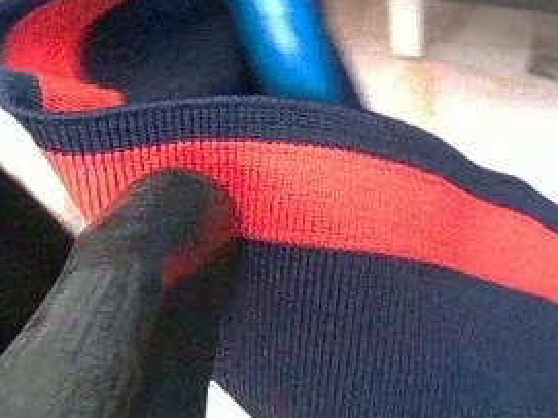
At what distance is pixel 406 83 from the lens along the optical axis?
102.6 centimetres

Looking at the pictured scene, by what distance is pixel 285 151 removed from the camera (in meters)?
0.11

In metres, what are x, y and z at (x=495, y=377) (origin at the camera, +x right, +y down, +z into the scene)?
(0.030, 0.024, 0.117)

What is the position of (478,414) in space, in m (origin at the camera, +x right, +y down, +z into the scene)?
(0.028, 0.029, 0.116)

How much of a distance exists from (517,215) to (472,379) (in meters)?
0.03

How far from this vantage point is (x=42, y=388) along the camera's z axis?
0.212ft

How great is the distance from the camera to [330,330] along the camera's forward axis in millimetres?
112

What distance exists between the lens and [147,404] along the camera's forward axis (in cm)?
6.9

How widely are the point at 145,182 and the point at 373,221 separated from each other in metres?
0.03

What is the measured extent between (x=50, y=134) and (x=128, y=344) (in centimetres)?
4.8

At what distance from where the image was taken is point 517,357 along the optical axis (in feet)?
0.39

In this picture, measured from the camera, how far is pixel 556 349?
4.67 inches

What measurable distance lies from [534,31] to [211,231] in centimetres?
102.4

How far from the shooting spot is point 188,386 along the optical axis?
8.3cm

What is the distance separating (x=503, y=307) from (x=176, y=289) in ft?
0.19

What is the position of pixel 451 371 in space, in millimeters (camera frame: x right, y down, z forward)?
(24, 22, 115)

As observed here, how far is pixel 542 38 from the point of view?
102.7 centimetres

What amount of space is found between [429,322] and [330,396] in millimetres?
17
